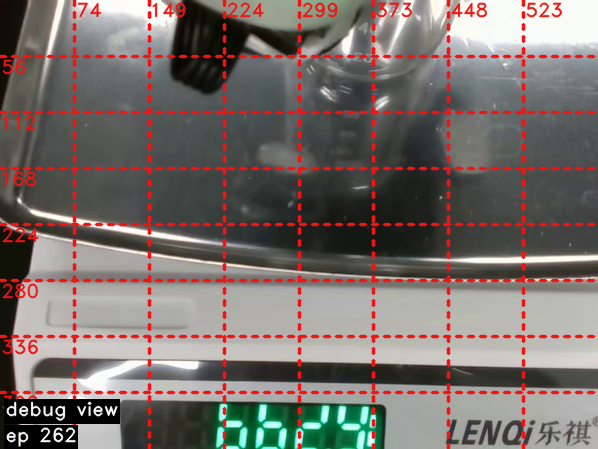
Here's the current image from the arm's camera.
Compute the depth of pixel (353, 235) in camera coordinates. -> About 15.5 cm
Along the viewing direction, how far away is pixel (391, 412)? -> About 16.7 cm
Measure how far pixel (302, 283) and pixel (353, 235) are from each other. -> About 2.5 cm
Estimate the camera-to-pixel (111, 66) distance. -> About 17.0 cm
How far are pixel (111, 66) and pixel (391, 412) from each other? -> About 13.1 cm
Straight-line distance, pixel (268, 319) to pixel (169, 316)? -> About 2.9 cm
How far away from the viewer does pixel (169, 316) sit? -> About 16.5 cm
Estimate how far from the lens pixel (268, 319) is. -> About 16.6 cm
